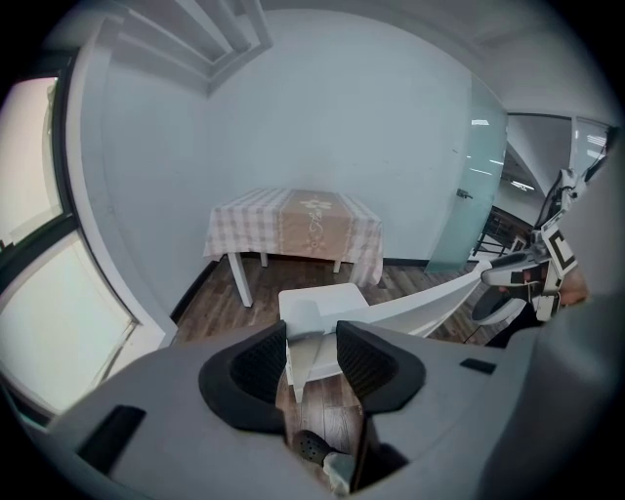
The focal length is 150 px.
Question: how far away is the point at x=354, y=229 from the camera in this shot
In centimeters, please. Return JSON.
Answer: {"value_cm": 65.1}

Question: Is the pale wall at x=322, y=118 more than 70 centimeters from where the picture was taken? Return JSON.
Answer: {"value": true}

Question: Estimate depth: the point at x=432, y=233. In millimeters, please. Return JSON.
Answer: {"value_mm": 1453}

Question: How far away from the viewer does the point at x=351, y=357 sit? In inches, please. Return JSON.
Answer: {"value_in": 3.6}

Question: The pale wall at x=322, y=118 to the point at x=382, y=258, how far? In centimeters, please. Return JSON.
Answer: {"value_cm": 111.1}

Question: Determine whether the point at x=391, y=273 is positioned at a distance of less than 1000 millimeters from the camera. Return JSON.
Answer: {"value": false}

